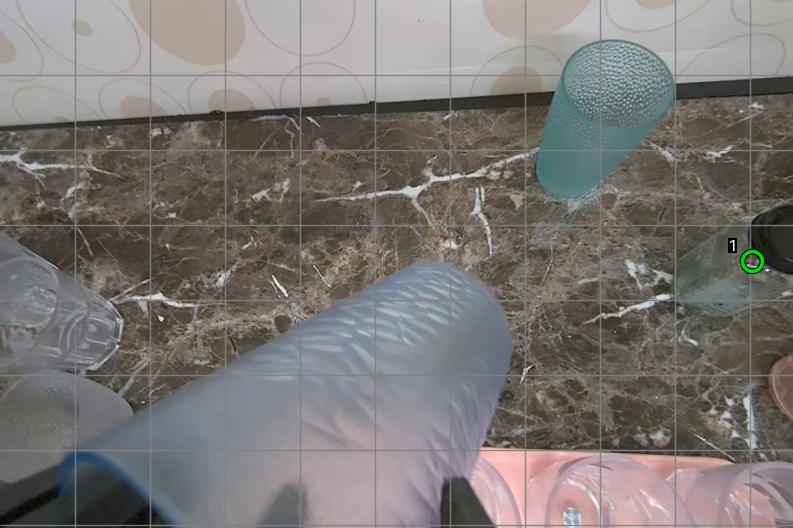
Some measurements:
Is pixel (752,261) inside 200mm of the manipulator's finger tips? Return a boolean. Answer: false
